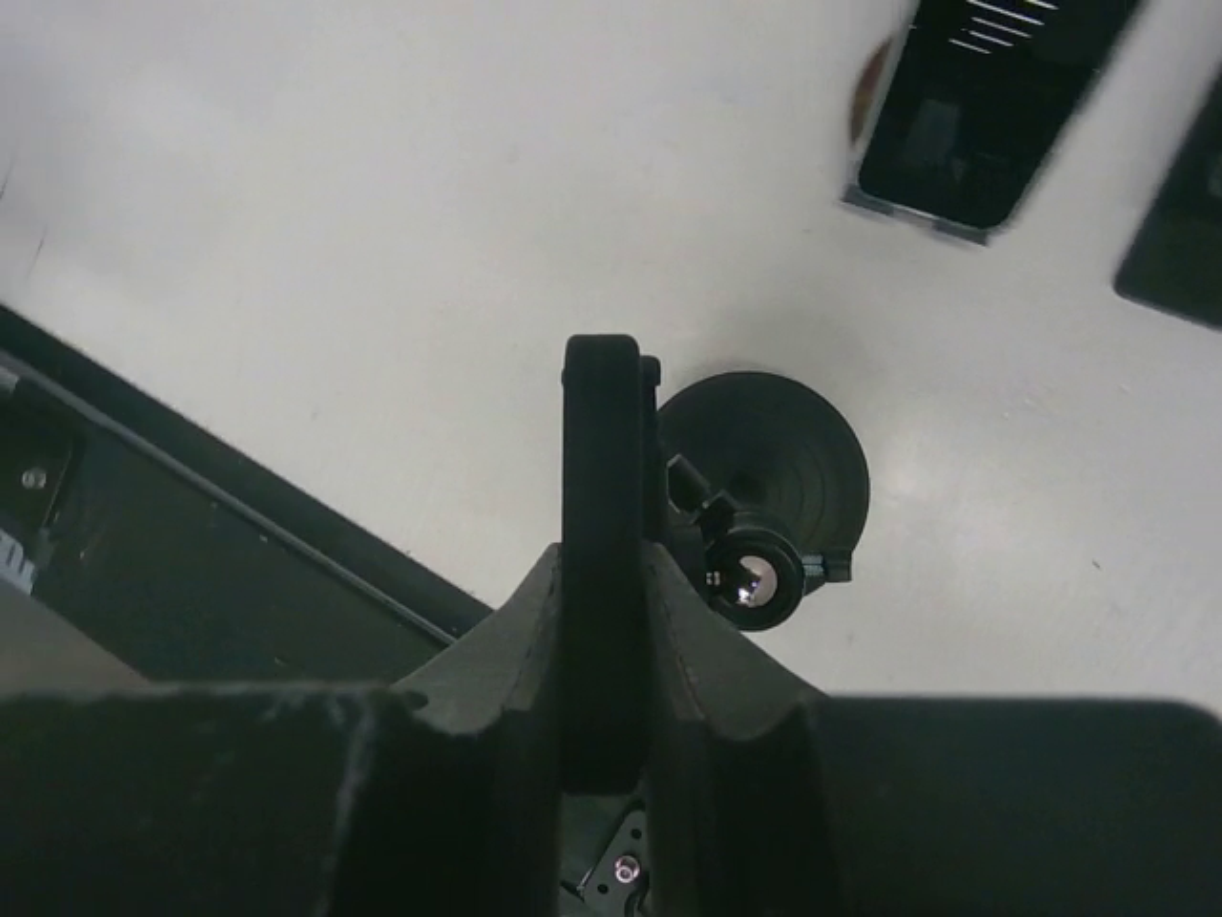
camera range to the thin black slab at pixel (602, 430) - 12.5 centimeters
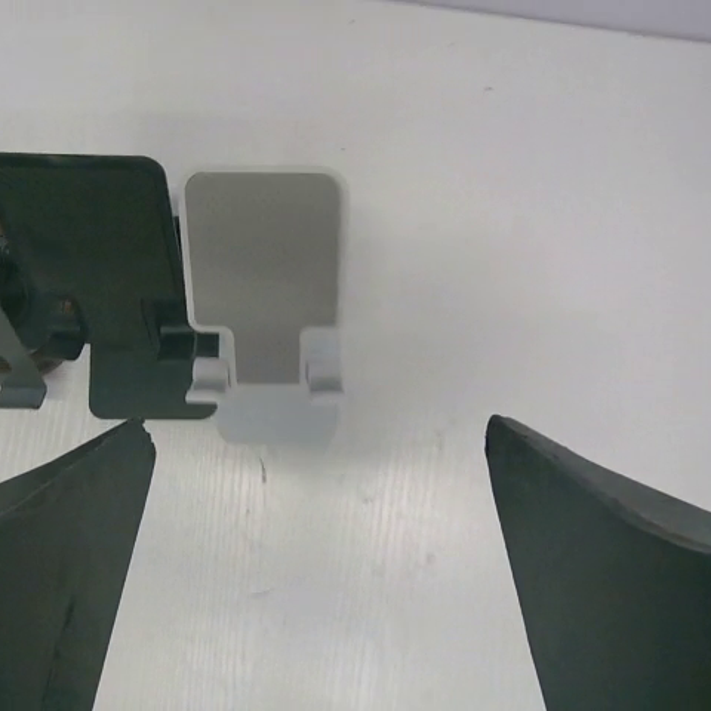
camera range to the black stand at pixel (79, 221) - 22.4 centimeters
